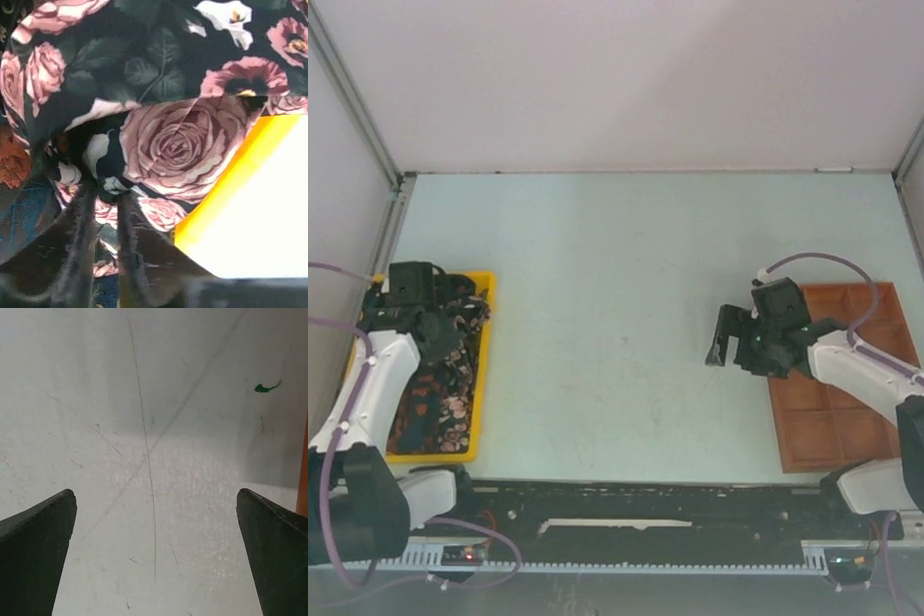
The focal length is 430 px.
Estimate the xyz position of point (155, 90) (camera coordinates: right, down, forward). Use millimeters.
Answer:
(0, -14, 94)

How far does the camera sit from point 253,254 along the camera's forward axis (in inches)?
11.02

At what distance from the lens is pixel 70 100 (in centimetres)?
9.5

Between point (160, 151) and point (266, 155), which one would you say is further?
point (266, 155)

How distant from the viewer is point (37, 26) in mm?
97

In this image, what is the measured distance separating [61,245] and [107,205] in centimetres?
4.4

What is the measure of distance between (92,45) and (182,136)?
0.134 ft

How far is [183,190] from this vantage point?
132mm

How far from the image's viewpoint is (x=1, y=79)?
0.105 metres

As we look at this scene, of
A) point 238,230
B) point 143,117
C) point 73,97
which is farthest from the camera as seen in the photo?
point 238,230

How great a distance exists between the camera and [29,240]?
0.167 m

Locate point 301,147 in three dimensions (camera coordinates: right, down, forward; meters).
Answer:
(0.086, -0.004, 0.260)

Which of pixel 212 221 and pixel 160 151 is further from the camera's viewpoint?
pixel 212 221

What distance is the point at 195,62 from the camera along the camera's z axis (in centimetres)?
9.5

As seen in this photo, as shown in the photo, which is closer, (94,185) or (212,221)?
(94,185)

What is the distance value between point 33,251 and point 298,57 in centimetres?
7.5

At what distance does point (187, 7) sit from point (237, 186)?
105 millimetres

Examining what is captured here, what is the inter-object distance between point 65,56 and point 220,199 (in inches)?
4.34

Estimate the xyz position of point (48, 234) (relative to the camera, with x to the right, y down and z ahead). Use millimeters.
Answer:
(-25, 19, 99)

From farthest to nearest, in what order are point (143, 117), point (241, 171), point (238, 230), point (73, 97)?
point (238, 230), point (241, 171), point (143, 117), point (73, 97)

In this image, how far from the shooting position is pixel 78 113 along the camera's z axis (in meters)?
0.094

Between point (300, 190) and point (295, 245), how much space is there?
39 mm

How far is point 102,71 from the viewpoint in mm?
94
